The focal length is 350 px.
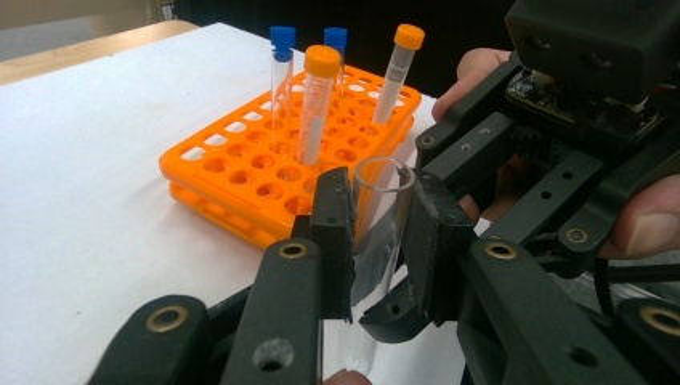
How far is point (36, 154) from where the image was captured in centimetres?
29.1

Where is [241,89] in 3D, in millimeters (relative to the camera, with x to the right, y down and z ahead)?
(-119, -126, 421)

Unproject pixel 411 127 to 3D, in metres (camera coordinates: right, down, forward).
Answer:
(0.075, -0.068, 0.366)

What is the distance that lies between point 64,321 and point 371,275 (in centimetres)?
19.8

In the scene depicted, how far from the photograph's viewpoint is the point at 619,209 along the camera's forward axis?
10.0cm

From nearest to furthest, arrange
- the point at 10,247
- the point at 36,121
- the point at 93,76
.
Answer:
the point at 10,247, the point at 36,121, the point at 93,76

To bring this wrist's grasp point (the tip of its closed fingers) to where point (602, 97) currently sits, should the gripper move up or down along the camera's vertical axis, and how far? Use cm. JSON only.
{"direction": "up", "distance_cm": 3.5}

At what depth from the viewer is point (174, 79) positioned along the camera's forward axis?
41.5 centimetres

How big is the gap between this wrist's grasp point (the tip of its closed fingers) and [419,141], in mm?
49

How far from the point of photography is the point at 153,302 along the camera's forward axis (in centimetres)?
6.1

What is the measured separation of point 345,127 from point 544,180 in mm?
202

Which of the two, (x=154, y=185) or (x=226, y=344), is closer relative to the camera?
(x=226, y=344)

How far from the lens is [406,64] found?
27.1 cm

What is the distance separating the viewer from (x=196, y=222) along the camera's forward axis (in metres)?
0.263

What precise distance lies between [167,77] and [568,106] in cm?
42.5

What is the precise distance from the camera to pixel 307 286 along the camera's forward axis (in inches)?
2.45

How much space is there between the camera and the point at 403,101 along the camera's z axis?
1.148 ft

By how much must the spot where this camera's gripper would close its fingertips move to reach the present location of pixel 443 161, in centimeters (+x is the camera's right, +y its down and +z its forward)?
(3.1, -1.4, 2.7)

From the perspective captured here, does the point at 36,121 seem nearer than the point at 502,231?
No

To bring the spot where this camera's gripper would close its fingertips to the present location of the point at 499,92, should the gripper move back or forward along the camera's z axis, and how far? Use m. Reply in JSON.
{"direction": "forward", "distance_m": 0.035}

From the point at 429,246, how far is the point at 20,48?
2.398 meters

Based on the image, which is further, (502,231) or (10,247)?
(10,247)

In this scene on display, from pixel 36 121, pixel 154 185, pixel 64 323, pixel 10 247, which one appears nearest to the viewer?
pixel 64 323

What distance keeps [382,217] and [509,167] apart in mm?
102

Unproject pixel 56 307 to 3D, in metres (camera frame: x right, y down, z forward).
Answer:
(-0.166, 0.067, 0.202)

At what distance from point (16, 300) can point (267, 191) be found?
0.157 metres

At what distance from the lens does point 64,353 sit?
0.185m
